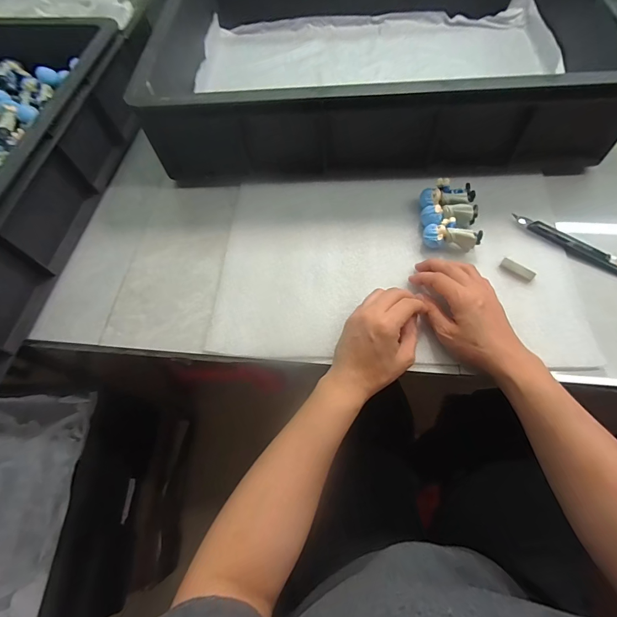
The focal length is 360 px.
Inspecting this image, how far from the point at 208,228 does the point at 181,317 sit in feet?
0.424

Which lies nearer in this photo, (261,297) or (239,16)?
(261,297)

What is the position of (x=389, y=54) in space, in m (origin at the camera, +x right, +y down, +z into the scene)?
(0.141, -0.438, 0.598)

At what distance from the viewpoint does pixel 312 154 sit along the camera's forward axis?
450 mm

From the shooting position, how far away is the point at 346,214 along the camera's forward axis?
45.9 cm

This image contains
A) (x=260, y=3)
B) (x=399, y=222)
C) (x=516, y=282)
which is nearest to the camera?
(x=516, y=282)

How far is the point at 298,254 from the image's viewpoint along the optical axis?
43.8 centimetres

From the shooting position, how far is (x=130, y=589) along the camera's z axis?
0.773 metres

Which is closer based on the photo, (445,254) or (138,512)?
(445,254)

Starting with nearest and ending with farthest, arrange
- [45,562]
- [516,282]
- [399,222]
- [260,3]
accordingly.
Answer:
[516,282] < [399,222] < [45,562] < [260,3]

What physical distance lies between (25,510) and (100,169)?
2.027 feet

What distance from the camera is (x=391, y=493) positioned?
0.485m

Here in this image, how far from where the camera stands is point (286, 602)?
0.388m

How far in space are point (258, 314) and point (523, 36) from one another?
0.657 m

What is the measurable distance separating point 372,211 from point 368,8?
49.7 centimetres

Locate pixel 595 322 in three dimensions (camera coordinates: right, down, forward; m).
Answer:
(0.304, 0.013, 0.373)

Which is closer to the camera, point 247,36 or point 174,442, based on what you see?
point 247,36

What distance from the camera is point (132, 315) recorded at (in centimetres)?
42.4

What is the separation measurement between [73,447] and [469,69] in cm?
94.4

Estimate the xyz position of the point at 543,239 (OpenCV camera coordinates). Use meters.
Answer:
(0.279, -0.083, 0.415)

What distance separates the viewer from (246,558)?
0.901ft

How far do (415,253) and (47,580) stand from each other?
747mm

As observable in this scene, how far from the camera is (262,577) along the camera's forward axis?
0.278m
